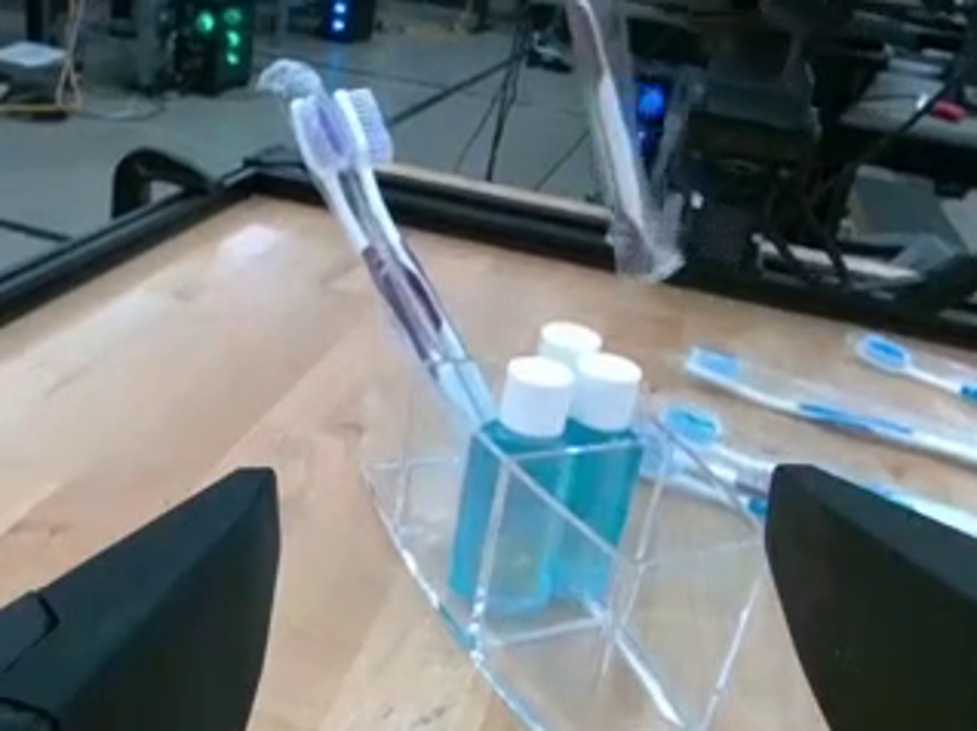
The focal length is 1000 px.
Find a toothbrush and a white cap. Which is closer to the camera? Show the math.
Toothbrush: at (880, 348), depth ≈ 62.2 cm
White cap: at (536, 394), depth ≈ 33.6 cm
Compare the depths: 33.6 < 62.2
Answer: white cap
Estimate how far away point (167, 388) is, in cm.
47.7
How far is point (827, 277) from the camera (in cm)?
67.7
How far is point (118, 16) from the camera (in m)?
3.839
